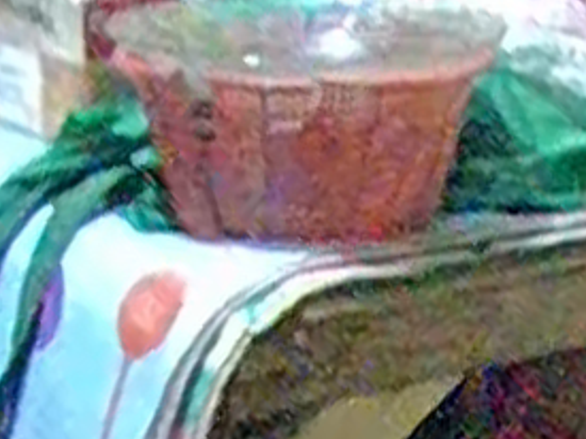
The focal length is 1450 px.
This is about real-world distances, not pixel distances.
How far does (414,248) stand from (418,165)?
0.138 ft

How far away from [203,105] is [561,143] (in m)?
0.230

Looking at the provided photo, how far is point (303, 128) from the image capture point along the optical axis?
69.9 centimetres

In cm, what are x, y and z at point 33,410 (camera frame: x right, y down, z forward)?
(-14.1, 10.4, 79.5)

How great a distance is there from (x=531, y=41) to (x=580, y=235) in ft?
0.370

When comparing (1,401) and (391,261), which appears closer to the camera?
(391,261)

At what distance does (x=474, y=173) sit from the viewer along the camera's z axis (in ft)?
2.727

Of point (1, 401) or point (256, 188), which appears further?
point (1, 401)

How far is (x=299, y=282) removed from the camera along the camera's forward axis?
70.1 cm

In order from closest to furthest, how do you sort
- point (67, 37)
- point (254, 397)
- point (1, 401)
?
point (254, 397) → point (1, 401) → point (67, 37)

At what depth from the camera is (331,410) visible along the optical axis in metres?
0.734

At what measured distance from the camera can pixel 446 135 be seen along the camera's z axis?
2.451 ft

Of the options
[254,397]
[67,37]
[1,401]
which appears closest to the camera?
[254,397]

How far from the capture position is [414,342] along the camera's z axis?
75.3cm

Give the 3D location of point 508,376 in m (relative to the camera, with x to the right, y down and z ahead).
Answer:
(0.123, 0.089, 0.819)

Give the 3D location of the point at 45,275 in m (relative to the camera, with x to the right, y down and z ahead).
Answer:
(-0.140, 0.032, 0.833)

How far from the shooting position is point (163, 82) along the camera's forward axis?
0.754 meters

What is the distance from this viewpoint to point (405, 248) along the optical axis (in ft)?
2.402

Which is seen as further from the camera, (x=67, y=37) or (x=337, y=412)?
(x=67, y=37)

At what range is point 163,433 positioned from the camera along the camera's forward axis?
707 millimetres

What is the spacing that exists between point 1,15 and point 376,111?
404 mm

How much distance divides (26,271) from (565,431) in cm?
33.5

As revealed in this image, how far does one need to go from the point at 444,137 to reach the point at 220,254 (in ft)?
0.428
